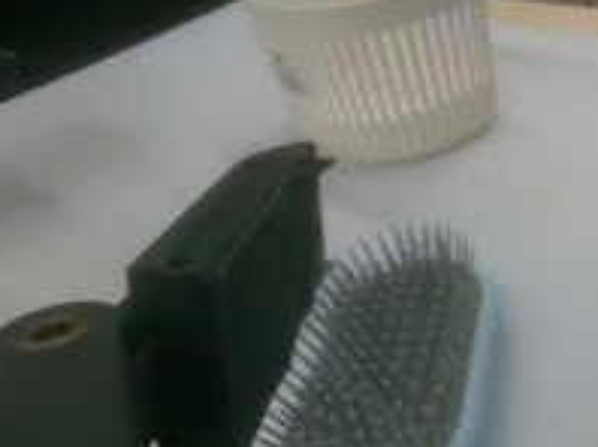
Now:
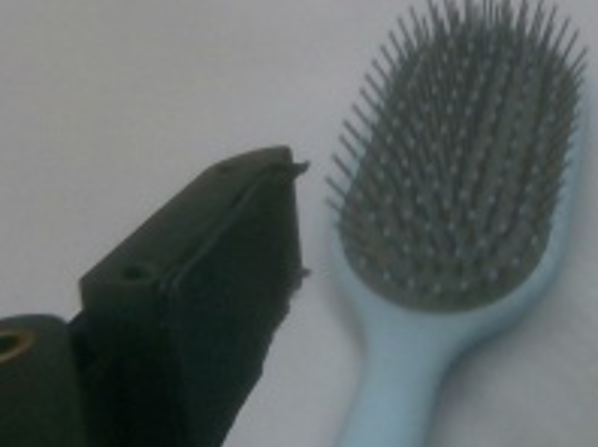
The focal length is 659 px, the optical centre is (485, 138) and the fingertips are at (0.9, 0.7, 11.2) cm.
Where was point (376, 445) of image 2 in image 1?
out of view
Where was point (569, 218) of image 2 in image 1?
[488, 396]
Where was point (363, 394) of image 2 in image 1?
out of view
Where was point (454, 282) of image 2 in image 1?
out of view
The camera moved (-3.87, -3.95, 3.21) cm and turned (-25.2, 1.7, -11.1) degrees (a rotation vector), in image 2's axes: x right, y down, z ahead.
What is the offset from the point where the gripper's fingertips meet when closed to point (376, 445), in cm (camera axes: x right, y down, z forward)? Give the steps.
In image 1: out of view, so can't triangulate
Depth ≈ 16.2 cm
Right of the camera = (x − centre x) × depth ÷ focal length = (376 − 485) × 16.2 ÷ 659 = -2.7 cm
Down from the camera = (y − centre y) × depth ÷ focal length = (445 − 138) × 16.2 ÷ 659 = 7.5 cm
From the fingertips = (right, down, depth) − fingertips = (-2.7, 7.5, 16.2) − (0.9, 0.7, 11.2) = (-3.6, 6.8, 5.0) cm
Between the fingers? no
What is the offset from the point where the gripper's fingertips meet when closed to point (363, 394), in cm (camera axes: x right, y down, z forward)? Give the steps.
In image 1: out of view, so can't triangulate
Depth ≈ 17.1 cm
Right of the camera = (x − centre x) × depth ÷ focal length = (363 − 485) × 17.1 ÷ 659 = -3.2 cm
Down from the camera = (y − centre y) × depth ÷ focal length = (394 − 138) × 17.1 ÷ 659 = 6.6 cm
From the fingertips = (right, down, depth) − fingertips = (-3.2, 6.6, 17.1) − (0.9, 0.7, 11.2) = (-4.1, 5.9, 5.9) cm
Between the fingers? no
